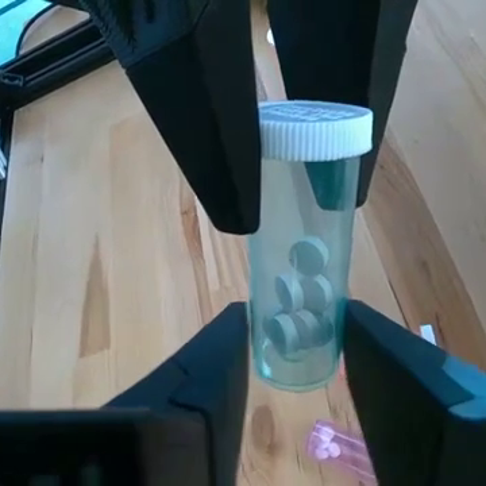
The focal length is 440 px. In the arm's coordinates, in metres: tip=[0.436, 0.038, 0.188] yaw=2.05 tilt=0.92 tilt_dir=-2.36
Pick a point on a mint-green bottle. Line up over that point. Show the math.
Mint-green bottle: at (300, 257)
Where the gripper would land: (302, 317)
Gap right in the image ≈ 0.007 m
Gap up in the image ≈ 0.007 m
Image right, in the arm's axes = (cos(yaw), sin(yaw)) = (cos(2.05), sin(2.05)) = (-0.461, 0.887)
Image up, in the arm's axes = (-sin(yaw), cos(yaw)) = (-0.887, -0.461)
Move = gap right · image right + gap up · image up = 0.007 · (-0.461, 0.887) + 0.007 · (-0.887, -0.461) = (-0.009, 0.003) m
Target = tip + move = (0.436, 0.038) + (-0.009, 0.003) = (0.427, 0.041) m
Distance to move = √((-0.009)² + 0.003²) = 0.009 m
Already lined up (within 0.02 m)? 0.009 < 0.02, so yes
